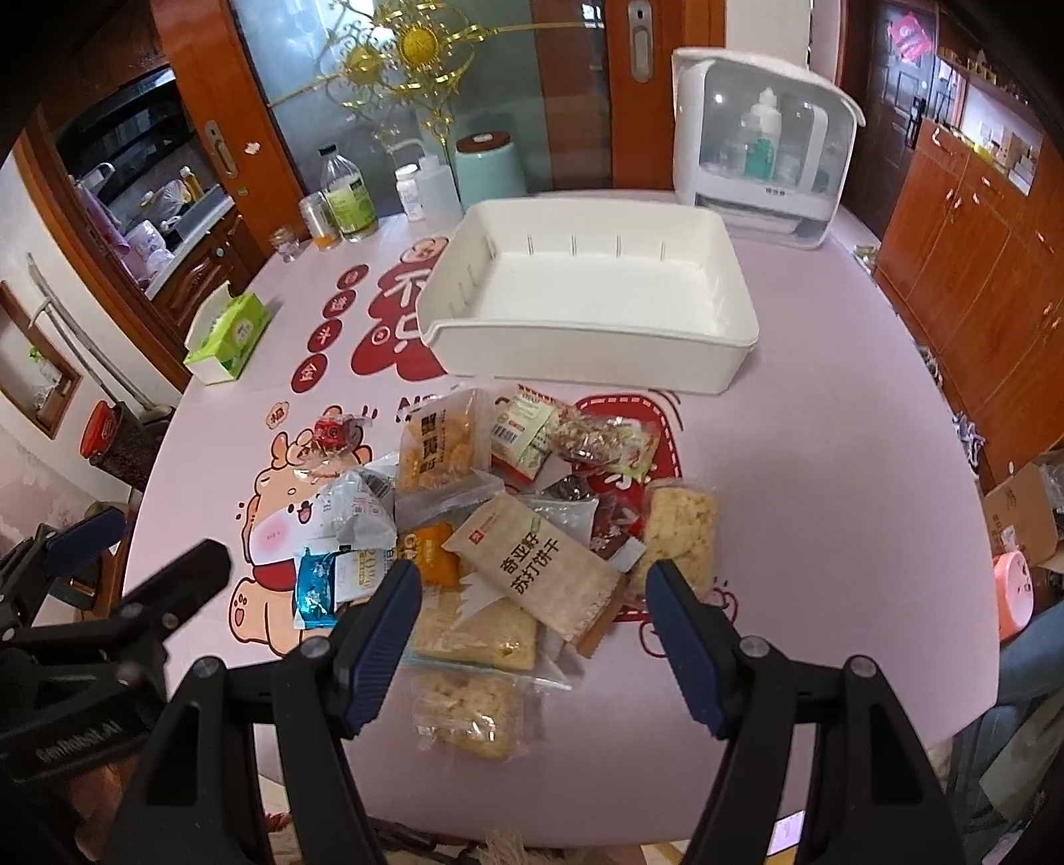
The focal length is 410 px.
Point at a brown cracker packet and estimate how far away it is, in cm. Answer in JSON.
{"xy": [544, 571], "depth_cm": 26.4}
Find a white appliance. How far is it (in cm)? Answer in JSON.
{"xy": [725, 157], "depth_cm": 39.3}
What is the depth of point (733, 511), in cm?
31.2
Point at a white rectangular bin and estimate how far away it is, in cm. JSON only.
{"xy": [622, 293], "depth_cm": 44.8}
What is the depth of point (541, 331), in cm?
32.6
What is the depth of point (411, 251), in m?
0.555
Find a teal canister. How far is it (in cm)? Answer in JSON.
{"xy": [485, 157], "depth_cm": 47.8}
